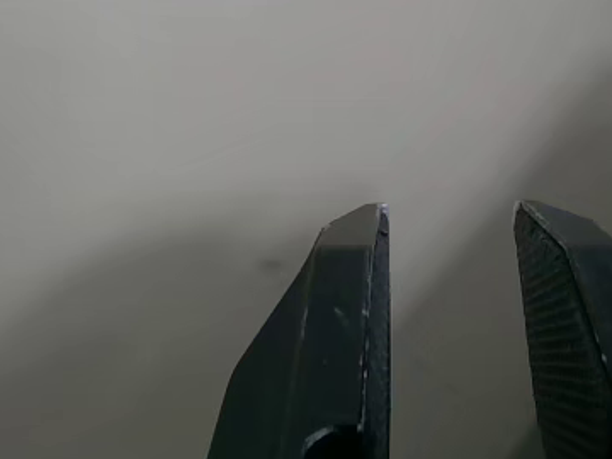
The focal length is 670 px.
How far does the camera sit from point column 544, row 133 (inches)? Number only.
5.4
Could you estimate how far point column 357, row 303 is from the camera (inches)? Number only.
2.9
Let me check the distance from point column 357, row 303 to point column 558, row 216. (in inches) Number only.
1.2
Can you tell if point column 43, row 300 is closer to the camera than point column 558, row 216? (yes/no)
no
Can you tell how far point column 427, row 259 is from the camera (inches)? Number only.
4.7
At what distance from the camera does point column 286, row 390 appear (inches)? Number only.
2.6
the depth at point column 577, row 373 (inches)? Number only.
2.6
